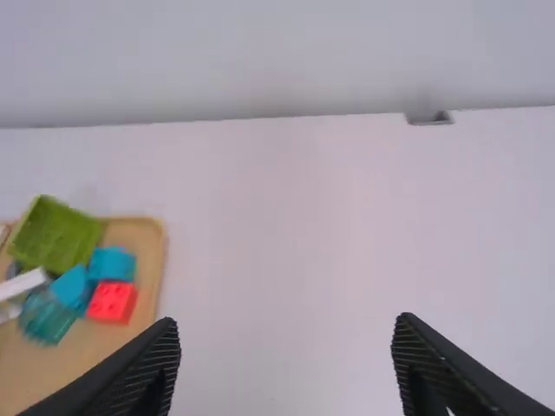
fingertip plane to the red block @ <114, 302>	16 centimeters.
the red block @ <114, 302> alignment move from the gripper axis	Left 15 centimeters, down 13 centimeters.
